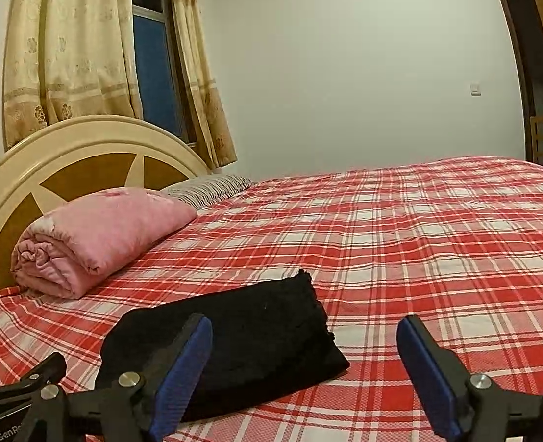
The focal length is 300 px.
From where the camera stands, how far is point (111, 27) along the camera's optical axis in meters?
1.21

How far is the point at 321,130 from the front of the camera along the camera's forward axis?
2.24 metres

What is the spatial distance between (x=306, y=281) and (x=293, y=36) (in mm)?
2289

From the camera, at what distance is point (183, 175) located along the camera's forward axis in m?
1.76

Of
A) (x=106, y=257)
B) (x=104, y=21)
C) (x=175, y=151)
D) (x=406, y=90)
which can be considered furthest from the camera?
(x=406, y=90)

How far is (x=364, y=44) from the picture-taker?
197.0 centimetres

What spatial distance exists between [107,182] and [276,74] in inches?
61.87

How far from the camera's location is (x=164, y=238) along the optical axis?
0.94 metres

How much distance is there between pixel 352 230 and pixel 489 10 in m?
2.49

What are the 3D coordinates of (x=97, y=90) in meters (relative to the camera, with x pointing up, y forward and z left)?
(0.654, 1.225, 0.877)

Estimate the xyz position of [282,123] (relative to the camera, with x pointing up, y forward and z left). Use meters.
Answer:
(0.770, 2.304, -0.073)

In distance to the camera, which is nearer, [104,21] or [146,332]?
[146,332]

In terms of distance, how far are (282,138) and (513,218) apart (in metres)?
1.96

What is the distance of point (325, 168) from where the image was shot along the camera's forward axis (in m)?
2.32

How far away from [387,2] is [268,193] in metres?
1.90

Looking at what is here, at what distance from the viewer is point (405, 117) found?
2058mm

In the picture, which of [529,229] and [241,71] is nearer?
[529,229]

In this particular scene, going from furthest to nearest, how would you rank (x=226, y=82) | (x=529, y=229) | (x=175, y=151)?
1. (x=226, y=82)
2. (x=175, y=151)
3. (x=529, y=229)

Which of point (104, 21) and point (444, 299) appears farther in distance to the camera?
point (104, 21)

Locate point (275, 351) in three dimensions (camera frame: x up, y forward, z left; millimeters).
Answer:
(-139, 304, -2)

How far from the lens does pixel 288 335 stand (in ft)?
1.03

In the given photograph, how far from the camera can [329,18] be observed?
6.456 feet

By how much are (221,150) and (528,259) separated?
190.8 cm
